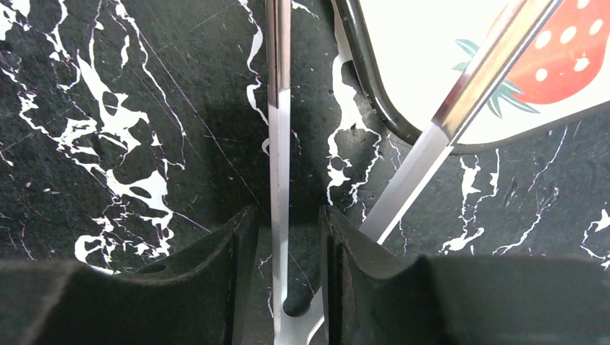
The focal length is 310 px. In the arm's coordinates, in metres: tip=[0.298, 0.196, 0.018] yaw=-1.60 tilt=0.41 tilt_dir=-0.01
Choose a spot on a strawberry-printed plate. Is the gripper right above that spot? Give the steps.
Strawberry-printed plate: at (413, 39)
Where the gripper would land: (288, 211)
Gap right in the image ≈ 0.048 m
Gap up in the image ≈ 0.076 m
Image right, in the arm's axes = (cos(yaw), sin(yaw)) = (cos(-1.60), sin(-1.60)) = (-0.029, -1.000)
Image up, in the arm's axes = (-sin(yaw), cos(yaw)) = (1.000, -0.029)
Move = gap right × image right + gap up × image up = 0.048 × (-0.029, -1.000) + 0.076 × (1.000, -0.029) = (0.075, -0.050) m
Goal = tip + move = (0.298, 0.196) + (0.075, -0.050) = (0.373, 0.146) m
Length of the move = √(0.075² + (-0.050)²) = 0.090 m
Lined up (within 0.02 m)? 0.090 ≥ 0.02, so no
